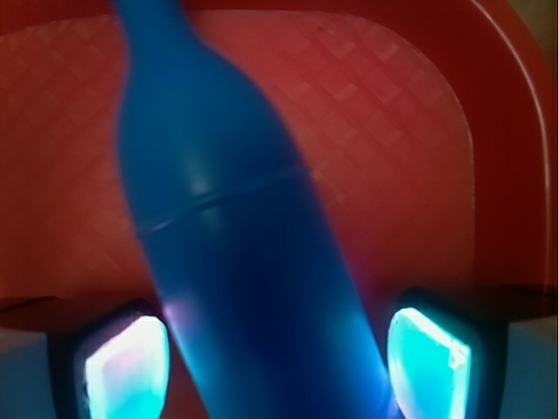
How far away does the surface at (336, 116) sit from the point where this was shot?
Answer:
7.2 cm
Looking at this photo, what's the depth of the surface at (511, 149)?
Answer:
6.4 cm
Quick one: depth of the surface at (269, 37)?
Answer:
7.1 cm
how far away is the surface at (93, 278) from the camera in this shot
Answer:
7.1 cm
Estimate the true distance between the surface at (511, 149) and the surface at (106, 290).
Answer:
10.5 cm
What's the spatial distance between the surface at (93, 278) and the surface at (336, 116)?
Answer:
7.4 cm
Estimate depth: the surface at (106, 290).
Answer:
7.1 cm
